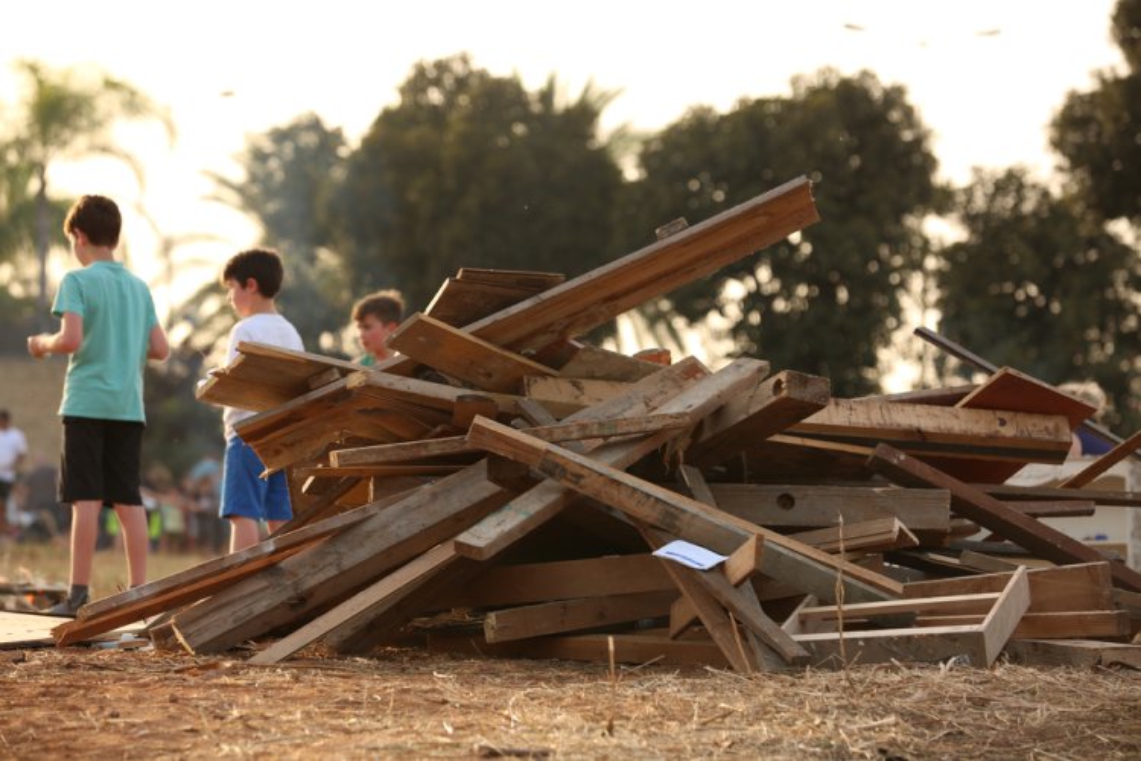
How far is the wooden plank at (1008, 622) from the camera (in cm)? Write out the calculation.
Opposite edges: (1023, 566), (985, 666)
Actual size: about 34.9 cm
Size in the image = sqrt((1023 - 985)^2 + (666 - 566)^2) = 107 px
Focal length: about 3280 px
Distance from the camera = focal length * actual size / size in the image = 3280 * 34.9 / 107 = 1069.8 cm
